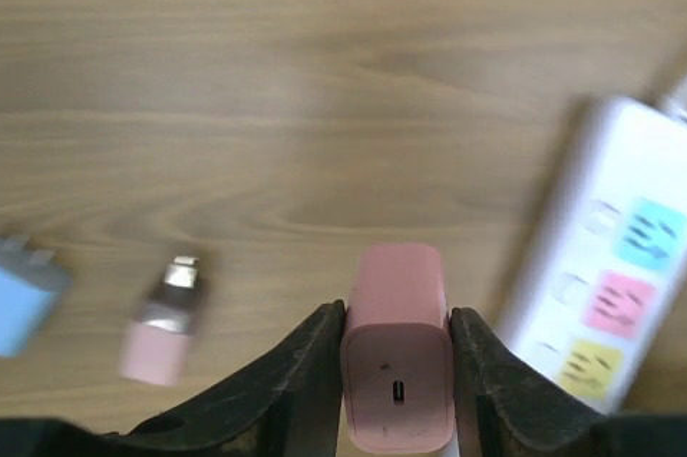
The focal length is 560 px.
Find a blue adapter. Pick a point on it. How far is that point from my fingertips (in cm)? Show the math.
Where the fingertips would meet: pixel (399, 315), depth: about 14.9 cm
Blue adapter: pixel (7, 297), depth: about 26.5 cm
Ahead = object depth - fingertip depth = 26.5 - 14.9 = 11.6 cm
Right of the fingertips: about -19.2 cm
Down from the fingertips: about 0.4 cm
Straight-line distance = sqrt(ahead^2 + right^2 + down^2) = sqrt(11.6^2 + (-19.2)^2 + 0.4^2) = 22.4 cm
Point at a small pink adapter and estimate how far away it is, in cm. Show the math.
Location: (167, 324)
Opposite edges: (145, 382), (187, 255)
Size in pixels = sqrt((187 - 145)^2 + (382 - 255)^2) = 134 px
Physical size: about 6.5 cm
Depth = focal length * physical size / size in pixels = 560 * 6.5 / 134 = 27.2 cm
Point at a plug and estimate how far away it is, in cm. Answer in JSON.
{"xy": [396, 376], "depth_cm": 13.6}
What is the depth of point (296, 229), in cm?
30.5
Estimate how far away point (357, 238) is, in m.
0.31
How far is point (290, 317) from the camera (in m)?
0.32
